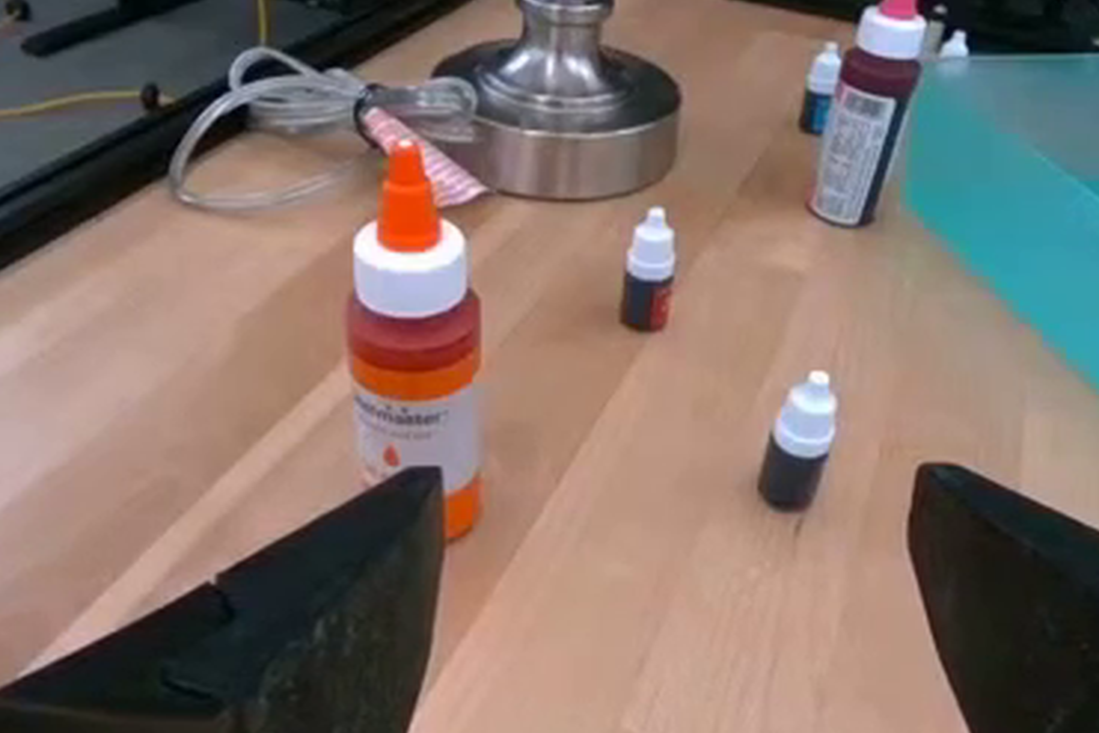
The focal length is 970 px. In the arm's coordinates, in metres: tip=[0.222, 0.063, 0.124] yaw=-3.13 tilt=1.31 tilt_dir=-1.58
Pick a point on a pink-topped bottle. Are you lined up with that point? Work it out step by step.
Pink-topped bottle: at (877, 81)
Where the gripper would land if lowered straight down: below the image
Error right in the image ~ 0.113 m
Error up in the image ~ 0.325 m
Image right, in the arm's axes = (cos(yaw), sin(yaw)) = (cos(-3.13), sin(-3.13)) = (-1.000, -0.012)
Image up, in the arm's axes = (-sin(yaw), cos(yaw)) = (0.012, -1.000)
Move = error right * image right + error up * image up = 0.113 * (-1.000, -0.012) + 0.325 * (0.012, -1.000) = (-0.109, -0.326) m
Goal = tip + move = (0.222, 0.063) + (-0.109, -0.326) = (0.113, -0.263) m
Distance to move = sqrt((-0.109)**2 + (-0.326)**2) = 0.344 m
Lined up (within 0.02 m)? 0.344 >= 0.02, so no
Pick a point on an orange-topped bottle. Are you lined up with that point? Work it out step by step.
Orange-topped bottle: at (417, 304)
Where the gripper would land if lowered straight down: below the image
Error right in the image ~ -0.051 m
Error up in the image ~ 0.118 m
Image right, in the arm's axes = (cos(yaw), sin(yaw)) = (cos(-3.13), sin(-3.13)) = (-1.000, -0.012)
Image up, in the arm's axes = (-sin(yaw), cos(yaw)) = (0.012, -1.000)
Move = error right * image right + error up * image up = -0.051 * (-1.000, -0.012) + 0.118 * (0.012, -1.000) = (0.052, -0.117) m
Goal = tip + move = (0.222, 0.063) + (0.052, -0.117) = (0.274, -0.054) m
Distance to move = sqrt(0.052**2 + (-0.117)**2) = 0.128 m
Lined up (within 0.02 m)? 0.128 >= 0.02, so no
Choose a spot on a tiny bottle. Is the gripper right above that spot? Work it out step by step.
Tiny bottle: at (806, 422)
Where the gripper would land if lowered straight down: below the image
Error right in the image ~ 0.061 m
Error up in the image ~ 0.145 m
Image right, in the arm's axes = (cos(yaw), sin(yaw)) = (cos(-3.13), sin(-3.13)) = (-1.000, -0.012)
Image up, in the arm's axes = (-sin(yaw), cos(yaw)) = (0.012, -1.000)
Move = error right * image right + error up * image up = 0.061 * (-1.000, -0.012) + 0.145 * (0.012, -1.000) = (-0.059, -0.146) m
Goal = tip + move = (0.222, 0.063) + (-0.059, -0.146) = (0.163, -0.083) m
Distance to move = sqrt((-0.059)**2 + (-0.146)**2) = 0.157 m
Lined up (within 0.02 m)? 0.157 >= 0.02, so no
